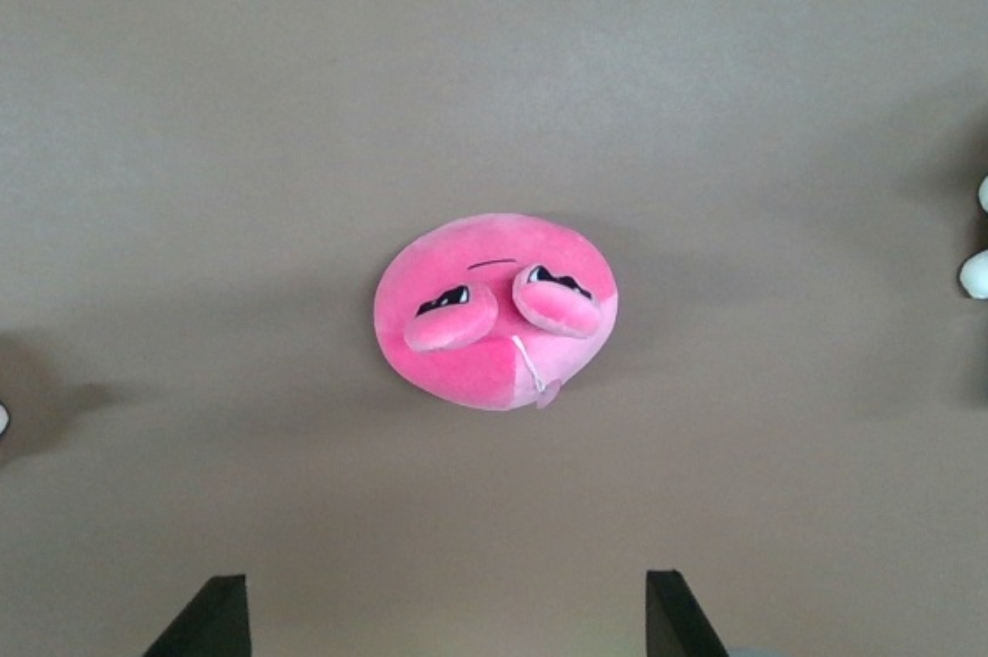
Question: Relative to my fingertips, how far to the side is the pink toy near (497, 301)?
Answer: 17 millimetres right.

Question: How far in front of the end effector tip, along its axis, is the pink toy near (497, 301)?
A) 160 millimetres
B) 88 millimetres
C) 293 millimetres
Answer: C

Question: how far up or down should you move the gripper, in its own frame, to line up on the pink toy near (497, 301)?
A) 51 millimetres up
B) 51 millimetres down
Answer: A

